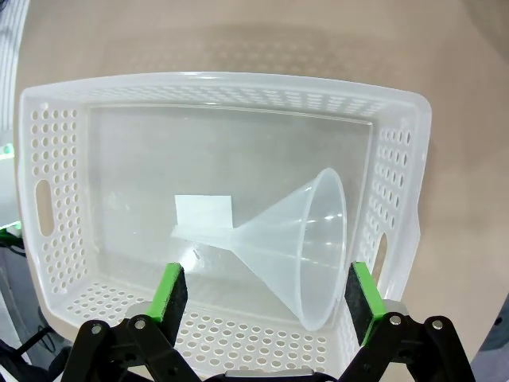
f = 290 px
Input: Can the hand, opened 0.015m, get around the white paper slip at pixel 203,213?
Output: No
Input: Find the distance between the white paper slip at pixel 203,213 and the camera.
Output: Roughly 0.241m
